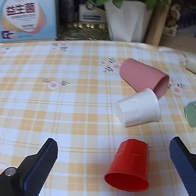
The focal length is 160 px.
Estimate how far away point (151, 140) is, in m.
0.290
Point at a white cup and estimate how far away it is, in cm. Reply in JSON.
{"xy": [138, 107], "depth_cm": 27.7}
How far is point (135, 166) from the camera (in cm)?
19.3
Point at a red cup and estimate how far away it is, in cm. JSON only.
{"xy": [128, 166], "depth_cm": 19.1}
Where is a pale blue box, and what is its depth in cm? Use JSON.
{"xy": [26, 11], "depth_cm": 46.1}
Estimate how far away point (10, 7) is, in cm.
43.3
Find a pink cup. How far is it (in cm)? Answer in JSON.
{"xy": [143, 78], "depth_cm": 32.9}
